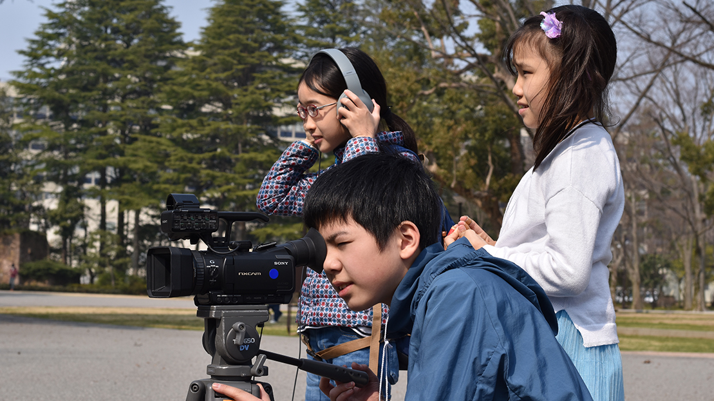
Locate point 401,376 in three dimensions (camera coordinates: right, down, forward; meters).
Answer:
(0.55, 2.18, 8.50)

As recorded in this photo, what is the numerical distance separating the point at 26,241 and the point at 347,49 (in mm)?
40333

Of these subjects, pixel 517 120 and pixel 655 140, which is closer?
pixel 517 120

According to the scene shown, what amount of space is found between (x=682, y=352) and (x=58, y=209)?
3614 cm

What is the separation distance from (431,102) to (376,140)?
1160 inches

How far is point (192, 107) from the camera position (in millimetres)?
38648

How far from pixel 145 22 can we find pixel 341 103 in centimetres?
4012

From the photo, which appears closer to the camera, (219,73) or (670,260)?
(219,73)

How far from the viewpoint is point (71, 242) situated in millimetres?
41005

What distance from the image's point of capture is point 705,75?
2261cm

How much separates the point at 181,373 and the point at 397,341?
19.8 ft

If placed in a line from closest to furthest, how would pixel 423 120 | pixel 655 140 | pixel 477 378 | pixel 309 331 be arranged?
pixel 477 378
pixel 309 331
pixel 423 120
pixel 655 140

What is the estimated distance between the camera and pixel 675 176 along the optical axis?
2990 cm

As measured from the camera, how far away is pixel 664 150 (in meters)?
26.0

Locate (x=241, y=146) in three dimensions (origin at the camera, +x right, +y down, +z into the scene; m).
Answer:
(-6.18, -2.90, 36.46)

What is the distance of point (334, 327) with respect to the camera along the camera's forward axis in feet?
6.90

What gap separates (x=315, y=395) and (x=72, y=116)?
44516 millimetres

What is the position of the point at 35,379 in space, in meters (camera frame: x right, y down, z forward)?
(-3.21, 1.79, 6.83)

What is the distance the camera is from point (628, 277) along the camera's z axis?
4661cm

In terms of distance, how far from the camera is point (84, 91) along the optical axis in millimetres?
40608

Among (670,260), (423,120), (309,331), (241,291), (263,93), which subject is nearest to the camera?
(241,291)

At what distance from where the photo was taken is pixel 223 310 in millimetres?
1550
